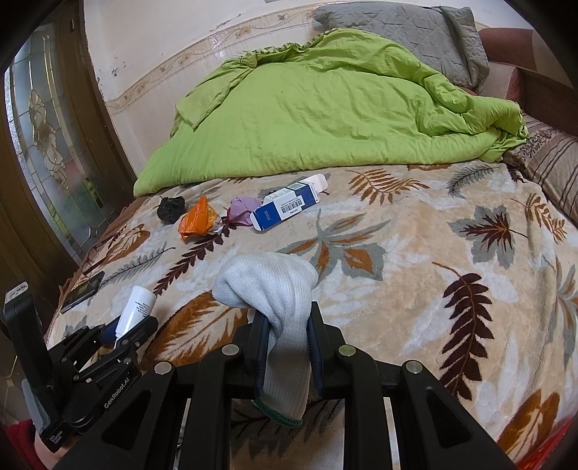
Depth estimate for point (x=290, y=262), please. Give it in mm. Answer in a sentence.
Seen from the camera, point (x=290, y=262) lies at a depth of 117 millimeters.
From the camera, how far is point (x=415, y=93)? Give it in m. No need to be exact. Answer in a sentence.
From where the picture was taken, point (x=415, y=93) is about 0.43 meters away.
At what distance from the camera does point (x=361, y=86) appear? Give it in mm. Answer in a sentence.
Point (x=361, y=86) is at a depth of 474 millimeters.
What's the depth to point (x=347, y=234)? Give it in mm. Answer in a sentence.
Point (x=347, y=234) appears at a camera distance of 295 millimeters.
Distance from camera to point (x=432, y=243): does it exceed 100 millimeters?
Yes.
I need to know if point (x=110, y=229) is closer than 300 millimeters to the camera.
No.
